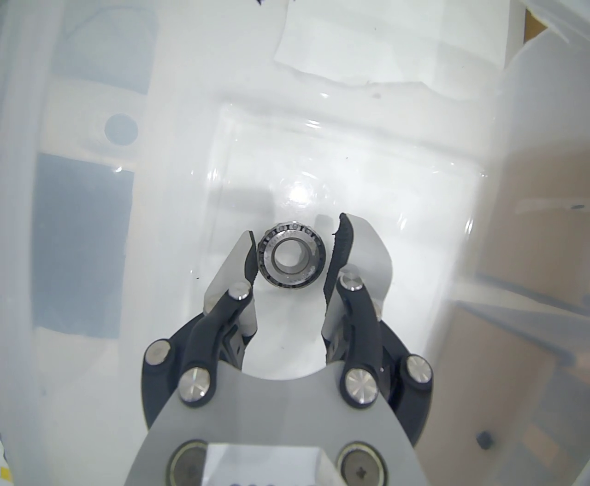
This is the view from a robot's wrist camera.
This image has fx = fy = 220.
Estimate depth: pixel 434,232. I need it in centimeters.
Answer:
13.7 centimeters.
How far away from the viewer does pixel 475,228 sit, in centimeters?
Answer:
13.4 centimeters.
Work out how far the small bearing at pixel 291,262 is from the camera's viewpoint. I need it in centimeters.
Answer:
13.0 centimeters.
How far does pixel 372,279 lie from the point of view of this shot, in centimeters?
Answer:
8.9 centimeters.
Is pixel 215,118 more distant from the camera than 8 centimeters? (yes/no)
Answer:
Yes.
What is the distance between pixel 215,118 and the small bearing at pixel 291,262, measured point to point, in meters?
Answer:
0.093 meters.
